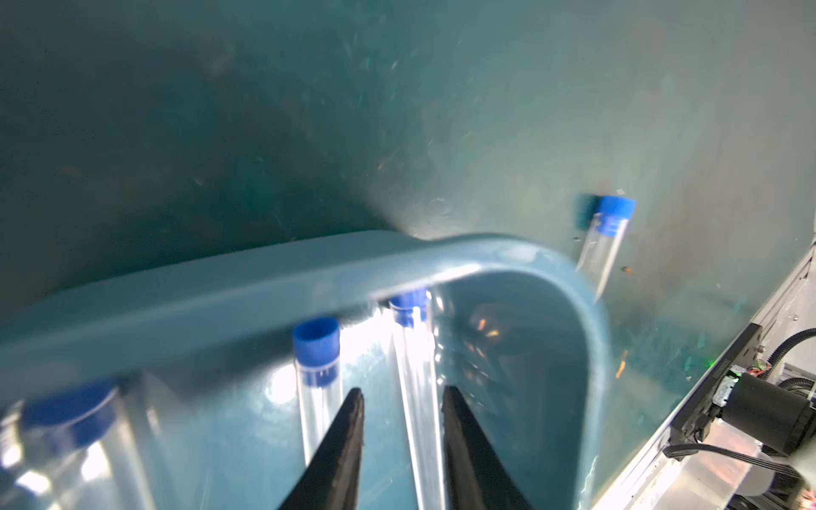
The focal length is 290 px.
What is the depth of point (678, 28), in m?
0.164
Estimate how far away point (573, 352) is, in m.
0.075
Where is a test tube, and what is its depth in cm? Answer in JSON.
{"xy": [610, 220], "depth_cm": 16.1}
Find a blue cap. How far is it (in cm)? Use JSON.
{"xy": [315, 337], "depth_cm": 9.2}
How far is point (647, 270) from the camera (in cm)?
21.4
